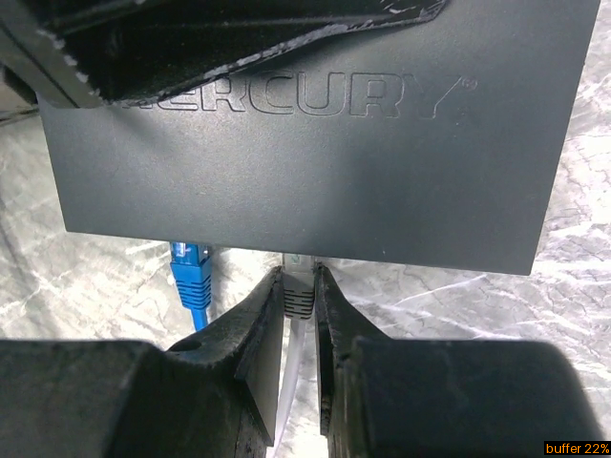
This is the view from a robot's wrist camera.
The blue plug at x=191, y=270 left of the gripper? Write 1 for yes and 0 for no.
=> 1
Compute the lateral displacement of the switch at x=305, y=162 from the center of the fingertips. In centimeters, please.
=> 0.3 centimeters to the right
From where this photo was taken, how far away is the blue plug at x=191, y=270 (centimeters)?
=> 14.4 centimeters
